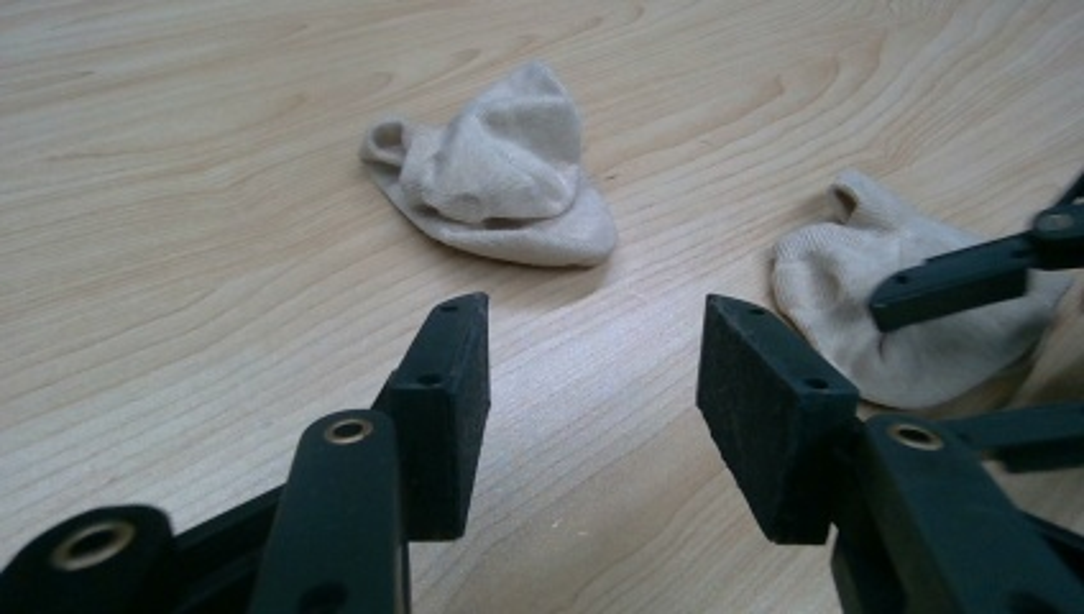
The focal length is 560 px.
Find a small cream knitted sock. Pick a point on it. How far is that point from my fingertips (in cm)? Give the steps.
Where the fingertips would meet: pixel (589, 344), depth: about 11.4 cm
Small cream knitted sock: pixel (484, 180), depth: about 19.0 cm
Forward = object depth - fingertip depth = 19.0 - 11.4 = 7.6 cm
Right of the fingertips: about -2.9 cm
Down from the fingertips: about -5.1 cm
Straight-line distance = sqrt(forward^2 + right^2 + down^2) = sqrt(7.6^2 + (-2.9)^2 + (-5.1)^2) = 9.6 cm
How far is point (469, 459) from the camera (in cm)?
8.5
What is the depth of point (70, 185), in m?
0.206
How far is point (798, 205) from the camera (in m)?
0.237
